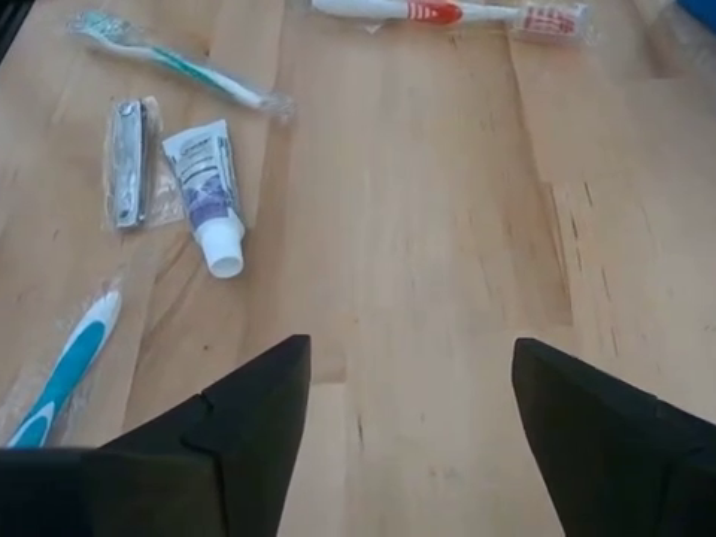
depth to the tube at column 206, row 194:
224 millimetres
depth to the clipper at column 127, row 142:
261 millimetres
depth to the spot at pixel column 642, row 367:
181 millimetres
